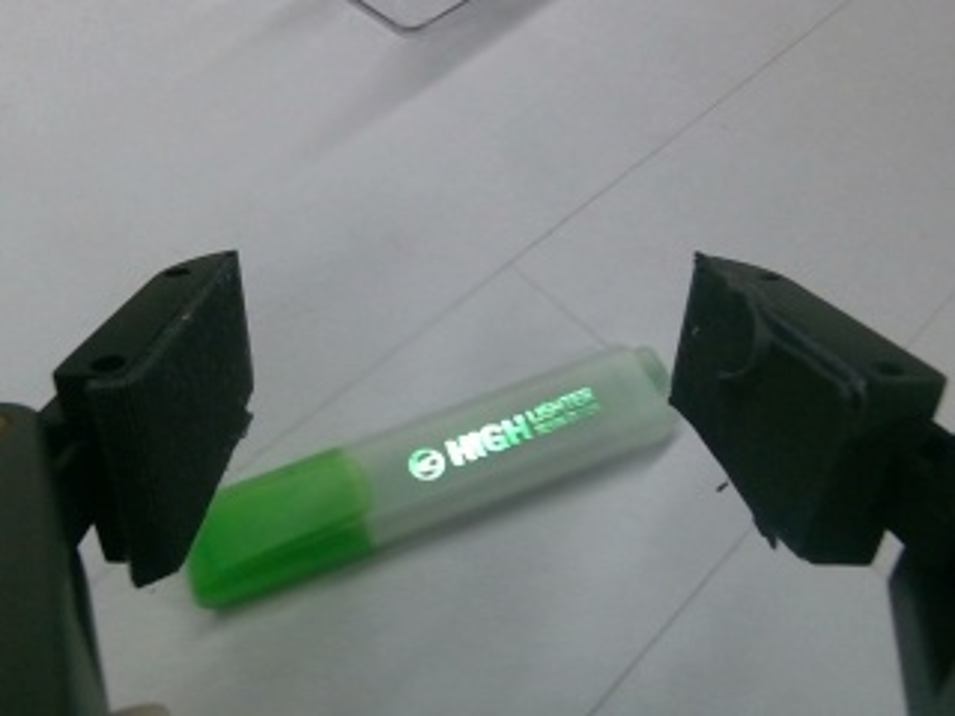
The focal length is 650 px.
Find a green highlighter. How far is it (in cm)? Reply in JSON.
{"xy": [299, 520], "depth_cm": 14.3}
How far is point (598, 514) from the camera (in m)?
0.15
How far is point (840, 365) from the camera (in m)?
0.07
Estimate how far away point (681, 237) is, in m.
0.19
